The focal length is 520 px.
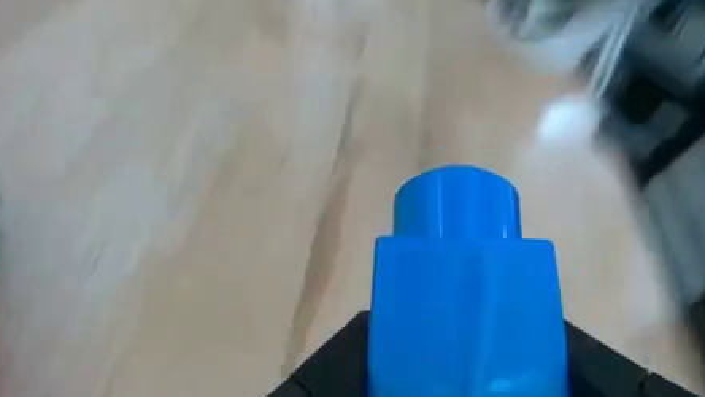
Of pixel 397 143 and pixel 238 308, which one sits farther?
pixel 397 143

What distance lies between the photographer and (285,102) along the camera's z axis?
0.894 feet

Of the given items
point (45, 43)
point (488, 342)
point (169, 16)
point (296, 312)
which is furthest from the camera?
point (169, 16)

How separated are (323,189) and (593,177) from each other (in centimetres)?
22.8

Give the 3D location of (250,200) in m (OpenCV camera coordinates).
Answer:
(-0.042, 0.001, 0.218)

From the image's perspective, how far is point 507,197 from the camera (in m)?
0.10

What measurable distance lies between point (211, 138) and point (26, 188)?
0.07 m

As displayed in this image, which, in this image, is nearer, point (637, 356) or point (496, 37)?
point (637, 356)

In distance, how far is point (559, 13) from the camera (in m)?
0.47

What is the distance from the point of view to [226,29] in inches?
11.63

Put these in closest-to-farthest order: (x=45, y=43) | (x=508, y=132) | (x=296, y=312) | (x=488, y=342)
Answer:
(x=488, y=342) < (x=296, y=312) < (x=45, y=43) < (x=508, y=132)

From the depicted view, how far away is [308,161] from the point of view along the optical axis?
24.9 cm

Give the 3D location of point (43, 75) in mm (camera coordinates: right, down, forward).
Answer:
(-122, -48, 220)

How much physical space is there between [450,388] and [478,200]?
36mm

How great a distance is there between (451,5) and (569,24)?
0.370 ft

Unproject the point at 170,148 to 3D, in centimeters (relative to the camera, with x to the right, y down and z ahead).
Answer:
(-7.4, -2.0, 22.0)

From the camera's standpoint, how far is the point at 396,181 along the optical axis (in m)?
0.27

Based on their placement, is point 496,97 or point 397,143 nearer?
point 397,143

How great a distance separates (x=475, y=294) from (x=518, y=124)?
1.032ft

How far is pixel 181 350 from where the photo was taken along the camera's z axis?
0.16 m

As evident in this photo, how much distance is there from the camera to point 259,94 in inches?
10.58

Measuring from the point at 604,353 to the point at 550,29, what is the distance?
1.536ft

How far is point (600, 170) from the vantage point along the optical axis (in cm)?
38.1
